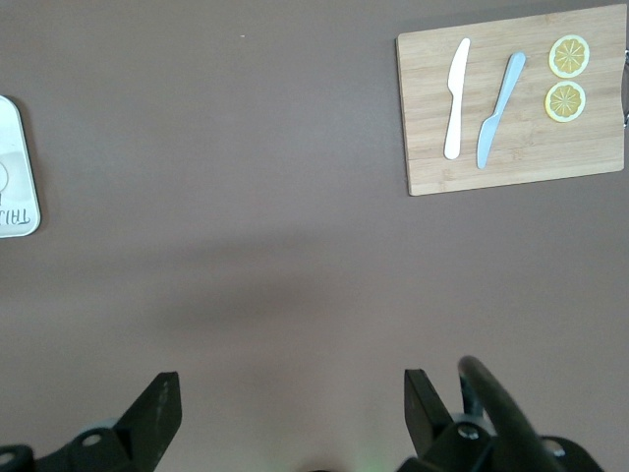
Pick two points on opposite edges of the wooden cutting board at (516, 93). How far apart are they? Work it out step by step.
Physical size ~ 24.0 cm
Edges: (508, 19), (527, 181)
Size in pixels = sqrt((527 - 508)**2 + (181 - 19)**2) = 163 px
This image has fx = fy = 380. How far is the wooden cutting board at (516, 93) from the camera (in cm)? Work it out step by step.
Distance from the camera = focal length * physical size / size in pixels = 380 * 24.0 / 163 = 56.0 cm
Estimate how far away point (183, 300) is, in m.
0.635
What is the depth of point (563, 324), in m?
0.634
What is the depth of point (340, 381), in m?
0.655
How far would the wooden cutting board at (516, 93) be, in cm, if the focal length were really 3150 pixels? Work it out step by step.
Distance from the camera = focal length * physical size / size in pixels = 3150 * 24.0 / 163 = 463.8 cm
